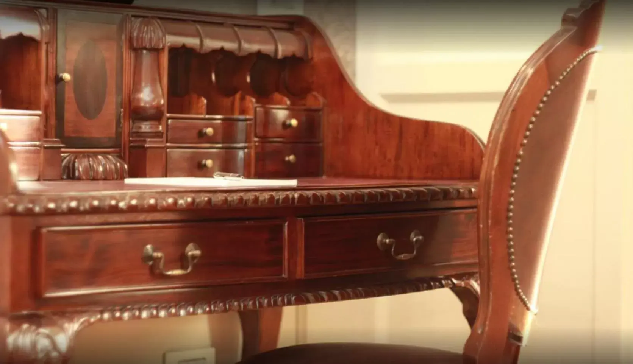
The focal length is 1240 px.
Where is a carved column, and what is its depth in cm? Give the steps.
Pixel: (147, 99)
Endpoints: (147, 176), (149, 17)
Apparent span = sqrt((149 - 147)^2 + (176 - 17)^2) = 159 px
Actual span ≈ 31.1 cm
Depth = focal length * actual span / apparent span = 1240 * 31.1 / 159 = 242.5 cm
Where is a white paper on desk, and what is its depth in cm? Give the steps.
Pixel: (211, 182)
Endpoints: (124, 181), (296, 183)
Apparent span = sqrt((296 - 124)^2 + (183 - 181)^2) = 172 px
Actual span ≈ 29.9 cm
Depth = focal length * actual span / apparent span = 1240 * 29.9 / 172 = 215.6 cm
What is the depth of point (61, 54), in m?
2.352
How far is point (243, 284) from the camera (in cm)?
203.6
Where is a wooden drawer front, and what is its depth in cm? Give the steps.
Pixel: (128, 264)
Endpoints: (38, 262), (283, 249)
Apparent span = sqrt((283 - 38)^2 + (262 - 249)^2) = 245 px
Actual span ≈ 38.8 cm
Depth = focal length * actual span / apparent span = 1240 * 38.8 / 245 = 196.4 cm
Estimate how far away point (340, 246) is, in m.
2.119
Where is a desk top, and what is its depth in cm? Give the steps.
Pixel: (228, 196)
Endpoints: (3, 200), (475, 189)
Apparent span = sqrt((475 - 3)^2 + (200 - 189)^2) = 472 px
Actual span ≈ 75.2 cm
Depth = focal length * actual span / apparent span = 1240 * 75.2 / 472 = 197.6 cm
